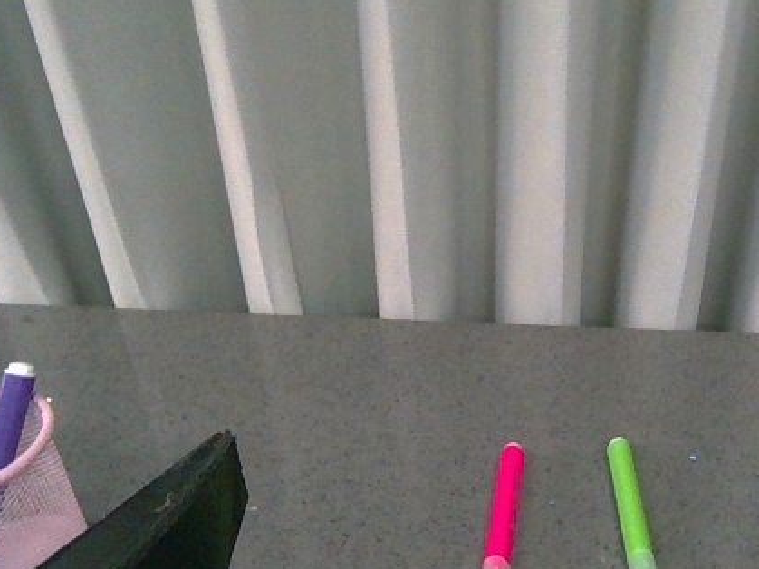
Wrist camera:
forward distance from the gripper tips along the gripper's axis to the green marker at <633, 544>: 8.2 in
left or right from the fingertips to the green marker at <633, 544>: right
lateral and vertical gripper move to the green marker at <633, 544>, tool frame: 3.3 in to the right and 10.2 in down
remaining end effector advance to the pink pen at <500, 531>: 8.6 in
